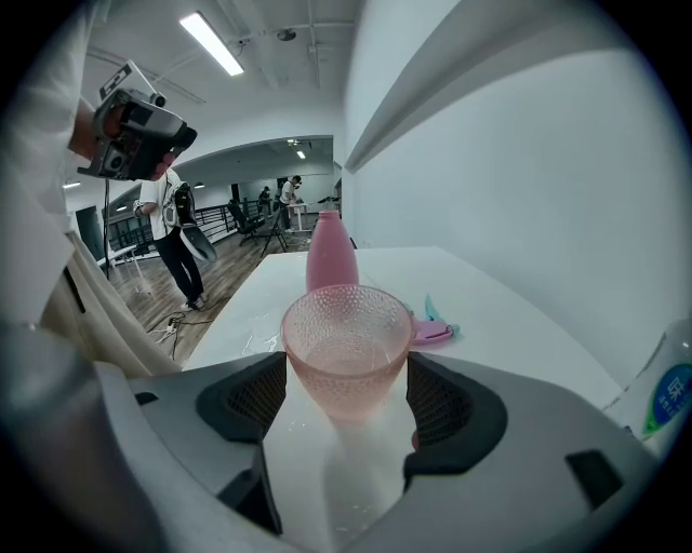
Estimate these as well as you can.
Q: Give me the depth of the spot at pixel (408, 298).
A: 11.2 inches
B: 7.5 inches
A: A
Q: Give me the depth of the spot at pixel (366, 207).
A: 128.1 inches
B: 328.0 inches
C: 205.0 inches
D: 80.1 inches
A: D
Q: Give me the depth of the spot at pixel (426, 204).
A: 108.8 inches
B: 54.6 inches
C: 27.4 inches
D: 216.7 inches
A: C
